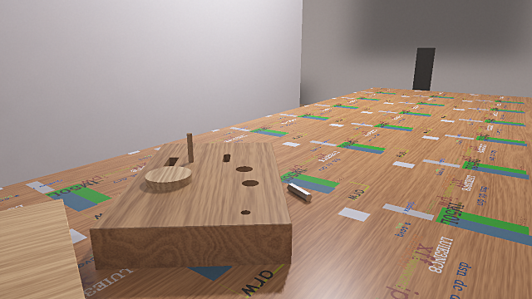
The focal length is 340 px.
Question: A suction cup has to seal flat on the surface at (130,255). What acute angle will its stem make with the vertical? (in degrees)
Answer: about 90 deg

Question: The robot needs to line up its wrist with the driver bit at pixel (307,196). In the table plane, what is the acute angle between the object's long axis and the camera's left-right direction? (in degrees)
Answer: about 60 deg

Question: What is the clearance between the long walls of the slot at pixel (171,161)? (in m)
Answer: about 0.01 m

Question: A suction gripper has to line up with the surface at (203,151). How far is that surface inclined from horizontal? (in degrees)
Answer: about 0 deg

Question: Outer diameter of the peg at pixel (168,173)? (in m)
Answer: about 0.04 m

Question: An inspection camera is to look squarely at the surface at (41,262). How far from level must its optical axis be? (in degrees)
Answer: about 90 deg

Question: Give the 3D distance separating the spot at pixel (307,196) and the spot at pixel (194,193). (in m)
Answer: about 0.11 m

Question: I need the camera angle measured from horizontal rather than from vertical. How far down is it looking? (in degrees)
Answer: about 16 deg

